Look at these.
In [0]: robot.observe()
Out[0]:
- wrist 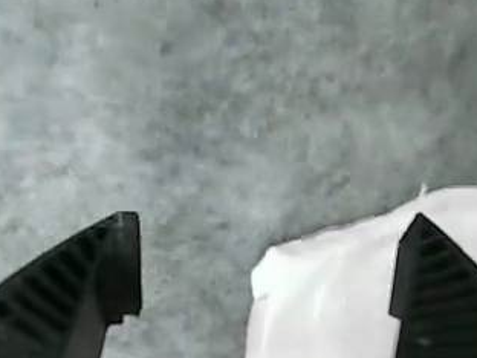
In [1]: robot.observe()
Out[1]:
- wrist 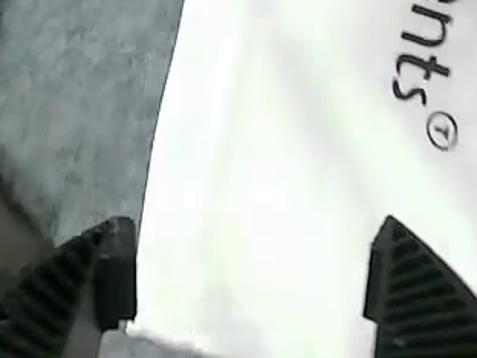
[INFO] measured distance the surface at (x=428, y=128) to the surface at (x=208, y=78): 6.8 cm
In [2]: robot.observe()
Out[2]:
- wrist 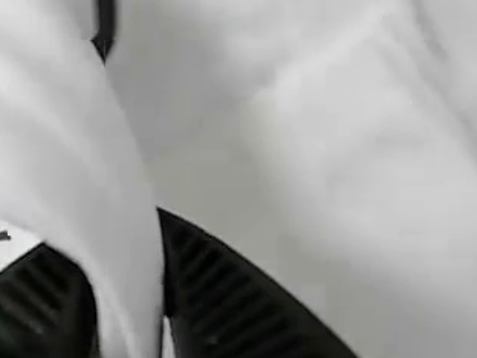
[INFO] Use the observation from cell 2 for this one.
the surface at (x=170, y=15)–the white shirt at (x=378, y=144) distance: 5.3 cm
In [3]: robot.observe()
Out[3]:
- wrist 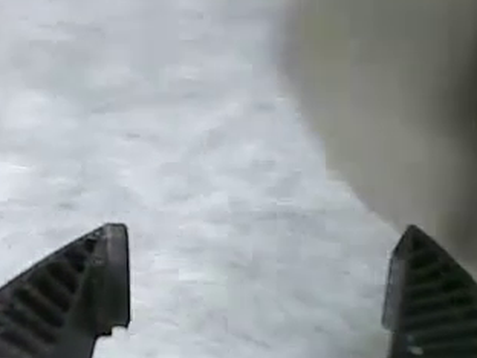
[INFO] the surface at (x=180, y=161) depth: 19.0 cm
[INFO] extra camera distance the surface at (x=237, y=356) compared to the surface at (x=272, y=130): 3.6 cm
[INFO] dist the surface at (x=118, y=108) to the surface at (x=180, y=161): 2.3 cm
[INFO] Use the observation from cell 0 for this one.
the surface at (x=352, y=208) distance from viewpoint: 14.0 cm
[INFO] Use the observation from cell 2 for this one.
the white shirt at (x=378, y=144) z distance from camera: 15.7 cm
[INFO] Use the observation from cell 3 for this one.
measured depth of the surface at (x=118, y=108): 18.1 cm
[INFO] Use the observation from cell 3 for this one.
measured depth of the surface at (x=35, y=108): 17.9 cm
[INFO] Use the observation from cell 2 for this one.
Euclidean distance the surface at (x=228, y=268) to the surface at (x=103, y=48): 6.3 cm
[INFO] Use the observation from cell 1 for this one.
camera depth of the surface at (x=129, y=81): 20.4 cm
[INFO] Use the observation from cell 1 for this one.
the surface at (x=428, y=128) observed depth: 21.6 cm
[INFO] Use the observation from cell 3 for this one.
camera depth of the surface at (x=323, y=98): 18.5 cm
